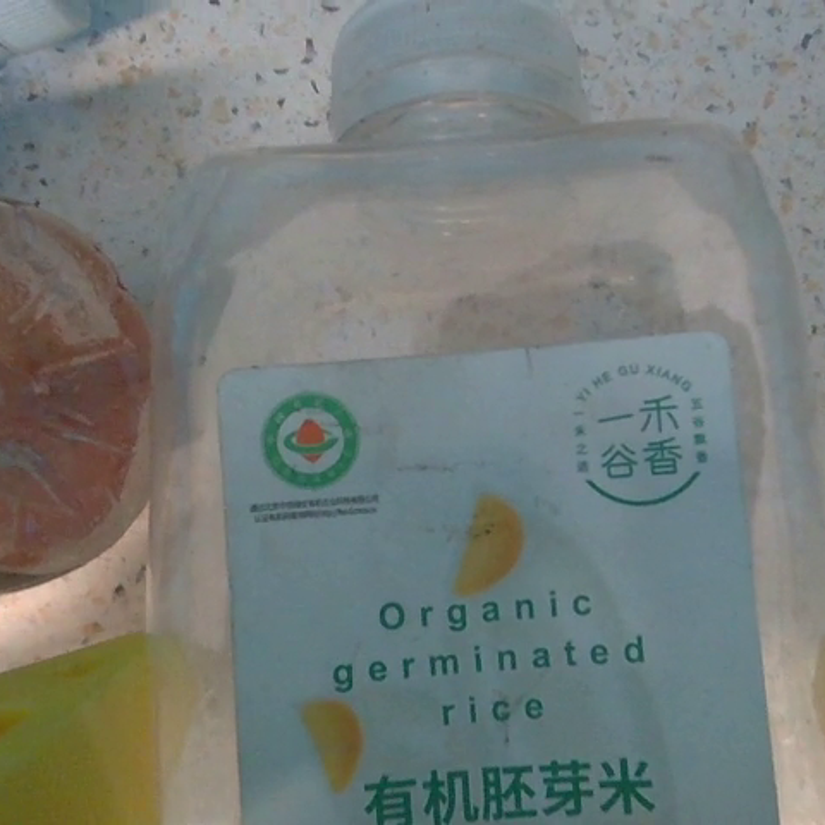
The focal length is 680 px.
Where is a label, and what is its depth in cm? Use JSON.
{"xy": [495, 614], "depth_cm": 7.6}
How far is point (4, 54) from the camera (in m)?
0.111
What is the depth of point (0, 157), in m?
0.135
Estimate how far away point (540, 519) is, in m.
0.077
